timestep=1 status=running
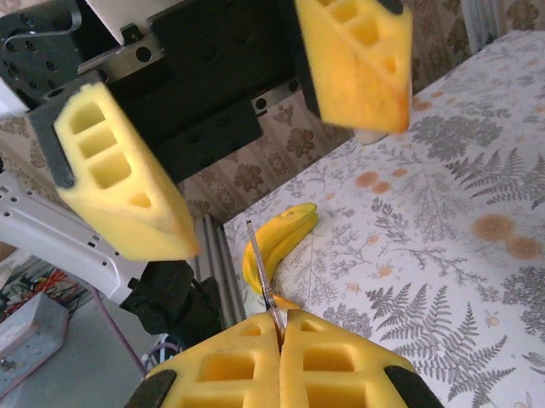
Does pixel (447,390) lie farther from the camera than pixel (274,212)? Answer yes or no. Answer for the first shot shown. no
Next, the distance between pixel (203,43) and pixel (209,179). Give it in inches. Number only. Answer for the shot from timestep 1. 23.8
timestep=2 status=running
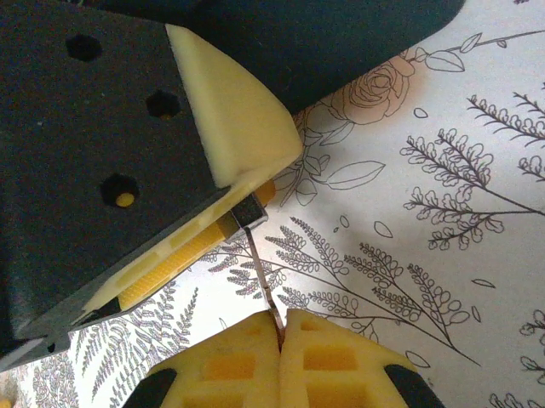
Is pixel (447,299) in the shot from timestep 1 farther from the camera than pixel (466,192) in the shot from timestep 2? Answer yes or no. yes
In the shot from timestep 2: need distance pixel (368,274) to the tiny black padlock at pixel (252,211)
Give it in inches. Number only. 1.8
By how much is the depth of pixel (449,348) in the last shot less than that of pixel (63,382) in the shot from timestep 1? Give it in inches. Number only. 20.0
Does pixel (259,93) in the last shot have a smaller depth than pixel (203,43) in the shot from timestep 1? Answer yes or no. yes
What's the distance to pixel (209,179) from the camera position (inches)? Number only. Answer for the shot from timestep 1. 28.8
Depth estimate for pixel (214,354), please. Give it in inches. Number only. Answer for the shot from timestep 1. 2.8
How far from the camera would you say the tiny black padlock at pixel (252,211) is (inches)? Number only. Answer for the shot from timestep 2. 3.2
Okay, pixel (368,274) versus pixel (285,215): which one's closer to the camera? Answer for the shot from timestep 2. pixel (368,274)
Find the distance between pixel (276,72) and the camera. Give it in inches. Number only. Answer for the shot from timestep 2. 4.0
